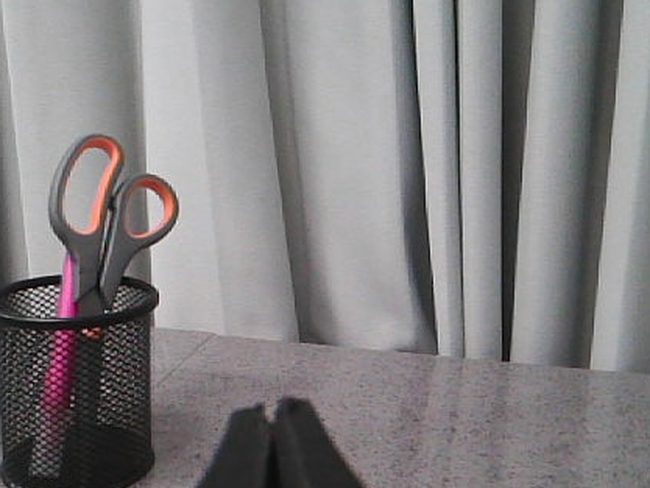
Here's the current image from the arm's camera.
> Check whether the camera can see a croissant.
No
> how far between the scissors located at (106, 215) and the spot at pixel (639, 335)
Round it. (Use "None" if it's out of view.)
41 cm
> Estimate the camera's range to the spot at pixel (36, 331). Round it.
37 cm
